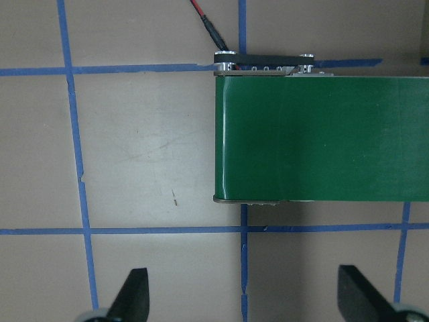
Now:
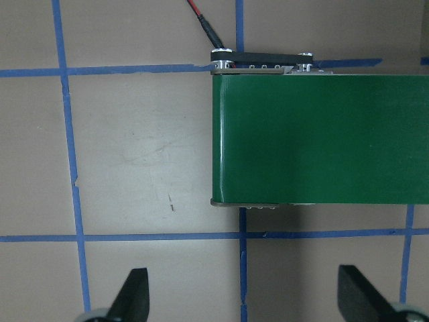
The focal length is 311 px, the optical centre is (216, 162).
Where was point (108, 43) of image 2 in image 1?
[112, 43]
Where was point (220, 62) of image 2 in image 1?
[223, 64]
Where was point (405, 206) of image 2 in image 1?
[403, 202]
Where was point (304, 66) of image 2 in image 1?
[305, 67]
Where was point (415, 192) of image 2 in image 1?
[410, 190]
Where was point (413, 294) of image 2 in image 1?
[407, 286]
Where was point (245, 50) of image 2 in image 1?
[247, 52]
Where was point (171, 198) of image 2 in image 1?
[174, 193]
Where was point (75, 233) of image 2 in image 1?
[81, 226]
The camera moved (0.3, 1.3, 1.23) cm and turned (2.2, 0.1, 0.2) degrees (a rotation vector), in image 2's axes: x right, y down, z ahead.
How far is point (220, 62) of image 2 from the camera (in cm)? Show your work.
Match in image 1: (223, 64)
Lens distortion: small
Corrected for the turn = (223, 64) rotated by (-2.2, -0.1, -0.2) degrees = (222, 77)
Disparity in y = 77 - 62 = 15 px
Pixels from centre = 77 - 162 = -85 px
Depth = (focal length * move down - pixels from centre * move ahead) / disparity = (311 * 1.3 - (-85) * 1.23) / 15 = (404.3 - (-104.55)) / 15 = 508.85 / 15 = 33.9 cm
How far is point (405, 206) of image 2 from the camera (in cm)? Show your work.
Match in image 1: (403, 202)
Lens distortion: small
Corrected for the turn = (403, 202) rotated by (-2.2, -0.1, -0.2) degrees = (403, 213)
Disparity in y = 213 - 206 = 7 px, too small to triangulate
Depth by eye ~ 44.3 cm
